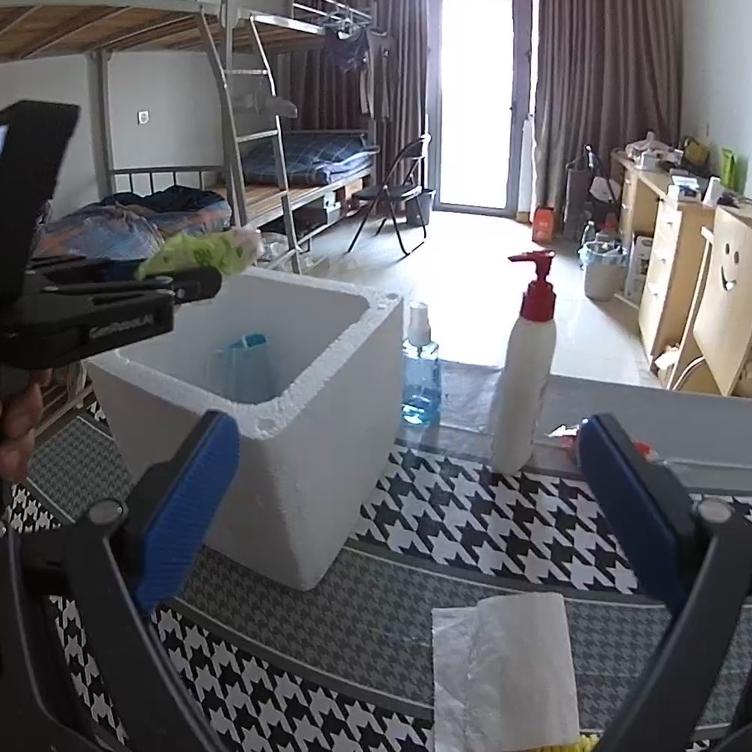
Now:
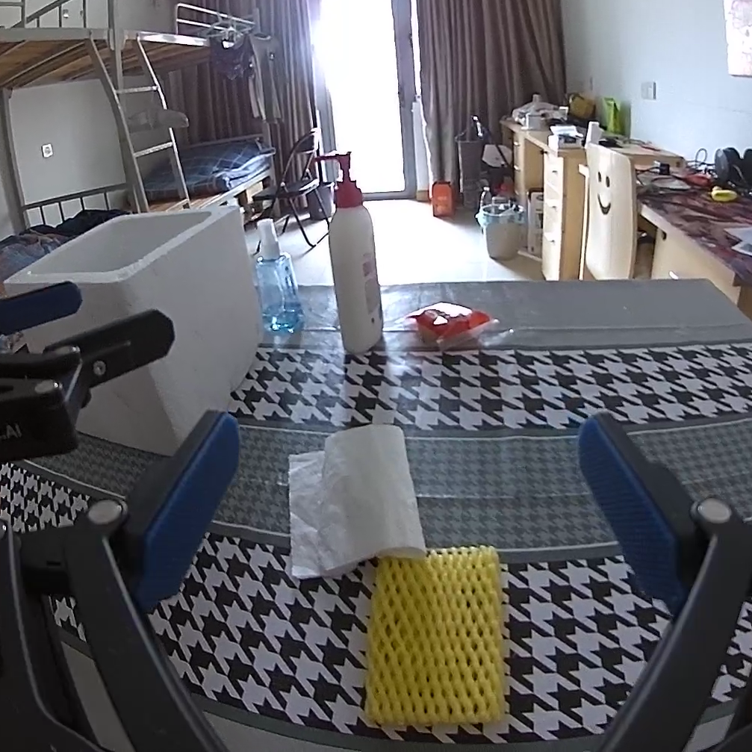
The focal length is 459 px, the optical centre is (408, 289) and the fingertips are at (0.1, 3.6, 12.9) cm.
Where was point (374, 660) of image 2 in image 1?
out of view
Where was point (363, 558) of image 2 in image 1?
[519, 747]
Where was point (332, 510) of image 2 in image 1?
[486, 690]
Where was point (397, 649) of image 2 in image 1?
out of view
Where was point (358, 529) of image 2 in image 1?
[515, 718]
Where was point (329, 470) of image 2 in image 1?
[485, 643]
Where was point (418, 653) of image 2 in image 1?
out of view
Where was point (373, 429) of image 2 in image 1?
[536, 598]
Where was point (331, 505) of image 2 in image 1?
[486, 685]
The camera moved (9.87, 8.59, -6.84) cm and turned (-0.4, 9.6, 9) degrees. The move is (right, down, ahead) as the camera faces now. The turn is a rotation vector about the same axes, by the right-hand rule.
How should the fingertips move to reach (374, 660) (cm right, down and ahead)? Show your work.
In image 1: out of view, so can't triangulate
Estimated depth ≈ 17.3 cm
Right of the camera ≈ -1.7 cm
Down from the camera ≈ 18.6 cm
From the fingertips = (right, down, depth) - fingertips = (-1.7, 18.6, 17.3) - (0.1, 3.6, 12.9) = (-1.8, 15.0, 4.4) cm
Between the fingers? no
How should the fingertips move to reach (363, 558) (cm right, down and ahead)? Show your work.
In image 1: (519, 747)
Lens distortion: too large to triangulate
Estimated depth ≈ 22.6 cm
Right of the camera ≈ -2.5 cm
Down from the camera ≈ 15.2 cm
From the fingertips = (right, down, depth) - fingertips = (-2.5, 15.2, 22.6) - (0.1, 3.6, 12.9) = (-2.6, 11.6, 9.7) cm
Between the fingers? no
